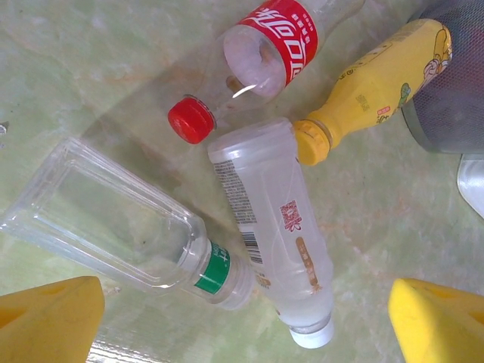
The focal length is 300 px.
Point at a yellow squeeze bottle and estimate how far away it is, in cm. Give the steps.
Position in the image: (378, 76)
Edges: (352, 65), (389, 116)
Apparent size = √((389 − 352)² + (116 − 65)²) = 63 px
Physical size ≈ 6.2 cm
Distance from the camera = focal length × physical size ÷ apparent size = 300 × 6.2 ÷ 63 = 29.5 cm
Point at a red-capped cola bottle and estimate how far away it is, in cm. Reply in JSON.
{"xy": [265, 53], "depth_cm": 21.1}
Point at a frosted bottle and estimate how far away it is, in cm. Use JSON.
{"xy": [275, 234], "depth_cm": 21.9}
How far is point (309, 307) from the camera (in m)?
0.236
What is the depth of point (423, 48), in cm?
29.4
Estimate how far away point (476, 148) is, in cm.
38.4
